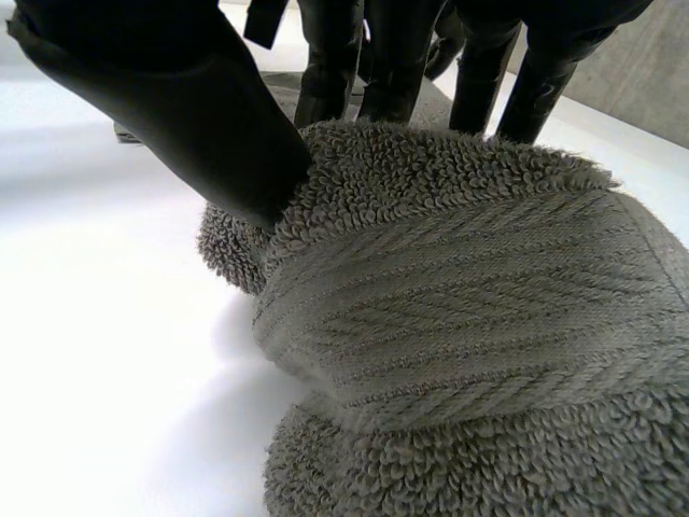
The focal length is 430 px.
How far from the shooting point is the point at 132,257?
0.224 m

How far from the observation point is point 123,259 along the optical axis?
224mm

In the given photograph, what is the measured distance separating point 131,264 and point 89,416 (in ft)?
0.274

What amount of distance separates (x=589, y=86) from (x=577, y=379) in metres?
0.754

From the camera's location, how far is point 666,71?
0.592m

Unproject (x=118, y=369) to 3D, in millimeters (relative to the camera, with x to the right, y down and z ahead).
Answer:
(-93, 48, 176)

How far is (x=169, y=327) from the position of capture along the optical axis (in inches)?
7.66

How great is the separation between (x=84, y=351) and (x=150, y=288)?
4.2cm

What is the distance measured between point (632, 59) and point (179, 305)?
0.726 meters

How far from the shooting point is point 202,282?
0.217 meters

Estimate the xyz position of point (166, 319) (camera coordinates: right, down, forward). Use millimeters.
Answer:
(-82, 30, 198)

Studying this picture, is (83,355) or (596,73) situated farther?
(596,73)

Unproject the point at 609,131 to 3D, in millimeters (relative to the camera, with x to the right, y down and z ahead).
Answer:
(382, -175, 596)

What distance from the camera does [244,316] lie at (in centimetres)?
20.5

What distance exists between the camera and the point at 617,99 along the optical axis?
64.6cm

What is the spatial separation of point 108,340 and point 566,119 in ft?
2.114

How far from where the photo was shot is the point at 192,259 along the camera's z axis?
0.753 feet

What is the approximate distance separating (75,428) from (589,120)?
2.327ft

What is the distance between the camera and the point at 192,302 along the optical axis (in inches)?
8.17
